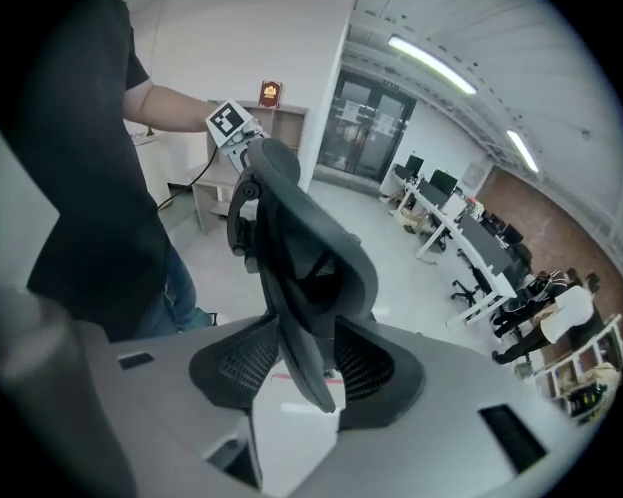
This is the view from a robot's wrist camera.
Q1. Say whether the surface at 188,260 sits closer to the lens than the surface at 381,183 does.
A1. yep

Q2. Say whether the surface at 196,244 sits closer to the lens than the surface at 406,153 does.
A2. yep

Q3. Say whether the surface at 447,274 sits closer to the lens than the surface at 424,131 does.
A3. yep

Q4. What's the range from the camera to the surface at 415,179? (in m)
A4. 2.64 m

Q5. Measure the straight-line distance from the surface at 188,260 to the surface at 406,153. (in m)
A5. 4.75 m

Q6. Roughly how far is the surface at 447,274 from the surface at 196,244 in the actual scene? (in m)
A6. 3.66 m

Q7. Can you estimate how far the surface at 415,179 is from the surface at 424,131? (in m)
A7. 1.50 m

